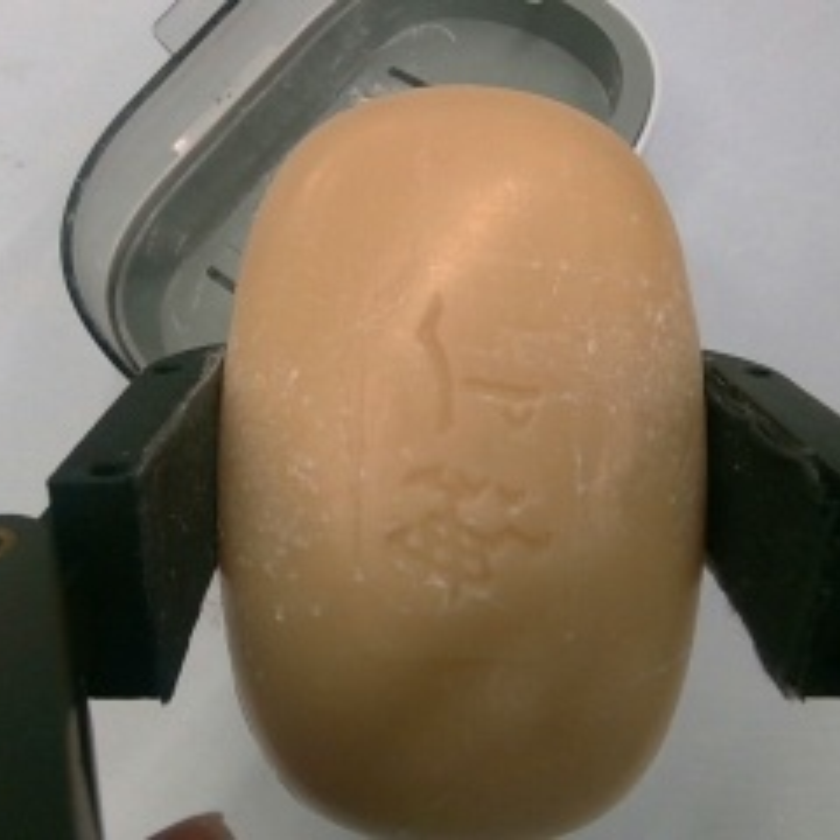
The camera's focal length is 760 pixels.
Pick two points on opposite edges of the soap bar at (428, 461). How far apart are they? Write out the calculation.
True size ≈ 5.7 cm
Opposite edges: (222, 461), (701, 461)
Size in the image = 701 - 222 = 479 px
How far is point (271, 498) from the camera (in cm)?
8.3
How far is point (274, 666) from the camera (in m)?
0.083
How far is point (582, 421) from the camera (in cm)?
8.2
